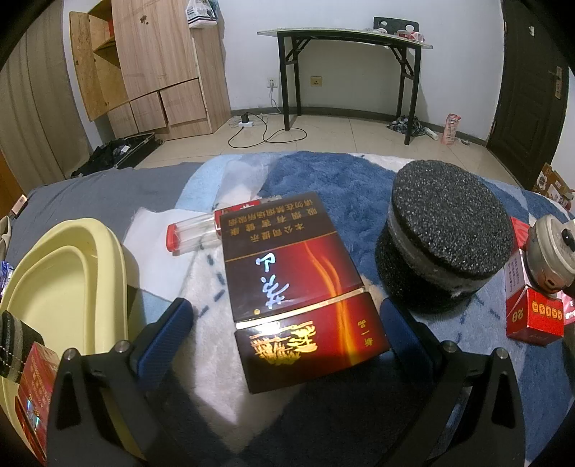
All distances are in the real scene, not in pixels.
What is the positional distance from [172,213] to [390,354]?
0.180 meters

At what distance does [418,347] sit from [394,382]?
3.0cm

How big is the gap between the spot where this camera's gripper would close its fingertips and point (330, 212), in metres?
0.063

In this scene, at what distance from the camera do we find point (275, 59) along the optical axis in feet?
4.438

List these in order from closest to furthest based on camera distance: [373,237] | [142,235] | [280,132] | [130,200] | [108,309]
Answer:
[108,309] → [373,237] → [142,235] → [130,200] → [280,132]

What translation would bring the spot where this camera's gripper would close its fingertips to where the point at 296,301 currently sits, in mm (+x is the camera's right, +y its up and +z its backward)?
(5, 8, 41)

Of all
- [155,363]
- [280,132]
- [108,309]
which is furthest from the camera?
[280,132]

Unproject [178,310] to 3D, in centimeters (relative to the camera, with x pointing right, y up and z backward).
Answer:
(-5.2, -3.6, -9.5)

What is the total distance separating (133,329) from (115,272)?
0.037m

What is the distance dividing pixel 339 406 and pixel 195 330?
8.4 cm

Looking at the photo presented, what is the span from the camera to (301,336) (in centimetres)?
8.0

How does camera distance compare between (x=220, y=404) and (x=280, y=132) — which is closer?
(x=220, y=404)

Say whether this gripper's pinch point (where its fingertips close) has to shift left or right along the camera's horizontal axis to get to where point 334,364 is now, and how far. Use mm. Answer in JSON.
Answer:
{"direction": "right", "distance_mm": 19}

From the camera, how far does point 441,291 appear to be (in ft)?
0.237

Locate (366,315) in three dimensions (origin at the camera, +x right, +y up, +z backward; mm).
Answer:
(33, -32, -82)

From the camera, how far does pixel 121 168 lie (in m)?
1.165

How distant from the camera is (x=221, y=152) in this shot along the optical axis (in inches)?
49.63

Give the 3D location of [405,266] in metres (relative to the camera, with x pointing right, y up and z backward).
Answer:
(0.051, -0.012, -0.083)

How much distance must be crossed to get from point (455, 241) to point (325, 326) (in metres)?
0.059

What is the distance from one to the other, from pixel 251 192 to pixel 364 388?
149 mm

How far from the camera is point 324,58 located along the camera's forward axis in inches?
50.70

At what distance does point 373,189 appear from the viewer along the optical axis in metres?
0.153

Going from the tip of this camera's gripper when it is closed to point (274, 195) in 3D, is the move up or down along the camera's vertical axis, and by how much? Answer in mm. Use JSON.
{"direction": "up", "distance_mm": 63}

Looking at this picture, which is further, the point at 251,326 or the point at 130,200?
the point at 130,200

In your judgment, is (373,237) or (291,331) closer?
(291,331)

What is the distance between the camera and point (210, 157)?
1234mm

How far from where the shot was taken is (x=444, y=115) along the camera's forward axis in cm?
136.0
